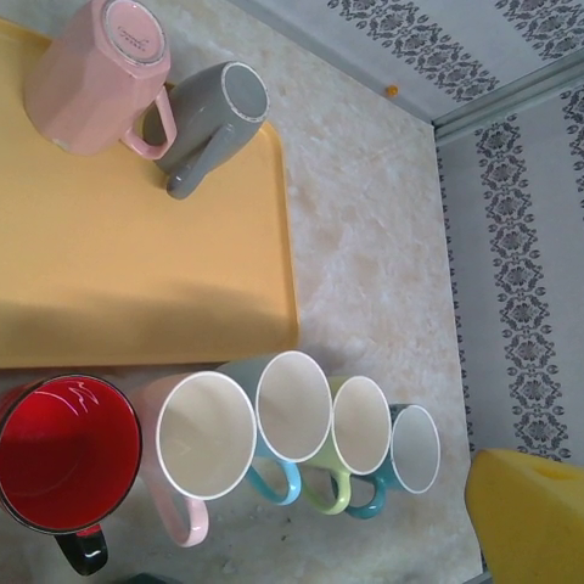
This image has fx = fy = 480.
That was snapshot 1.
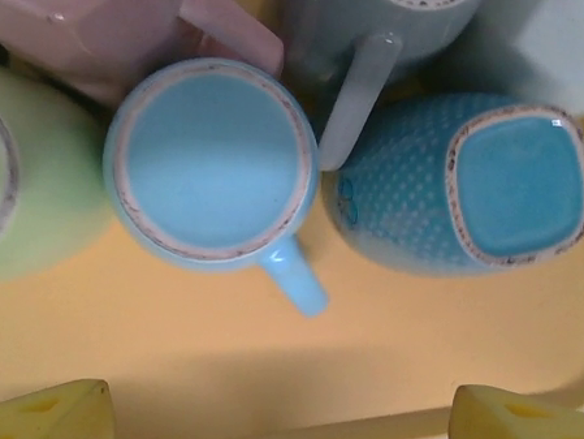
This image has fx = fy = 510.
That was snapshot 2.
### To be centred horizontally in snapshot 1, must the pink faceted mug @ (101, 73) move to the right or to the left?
right

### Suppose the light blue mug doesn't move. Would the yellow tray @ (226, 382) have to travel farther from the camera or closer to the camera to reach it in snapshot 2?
closer

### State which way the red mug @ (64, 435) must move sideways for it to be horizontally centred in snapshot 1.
right

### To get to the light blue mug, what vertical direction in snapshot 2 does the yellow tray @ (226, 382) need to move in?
up

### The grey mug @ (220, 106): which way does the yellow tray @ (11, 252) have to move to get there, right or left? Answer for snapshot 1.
right

